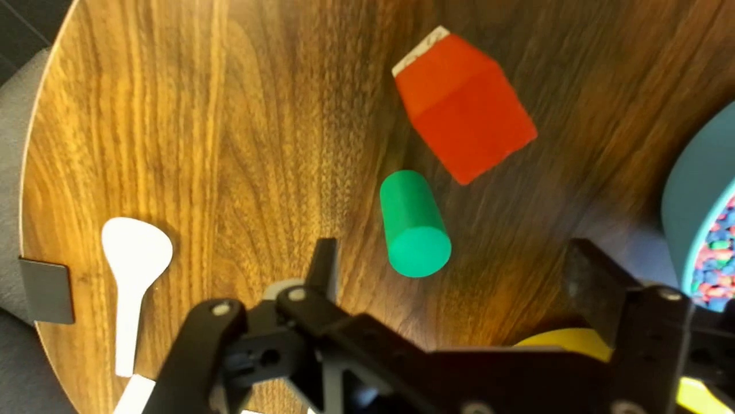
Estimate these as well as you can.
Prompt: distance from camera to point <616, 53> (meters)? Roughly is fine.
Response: ~0.21 m

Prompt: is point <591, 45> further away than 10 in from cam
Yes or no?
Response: No

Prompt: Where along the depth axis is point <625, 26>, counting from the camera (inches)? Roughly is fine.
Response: ~8 in

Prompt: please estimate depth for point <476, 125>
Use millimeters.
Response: ~126 mm

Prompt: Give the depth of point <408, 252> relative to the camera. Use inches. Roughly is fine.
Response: ~7 in

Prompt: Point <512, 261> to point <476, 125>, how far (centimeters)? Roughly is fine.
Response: ~17 cm

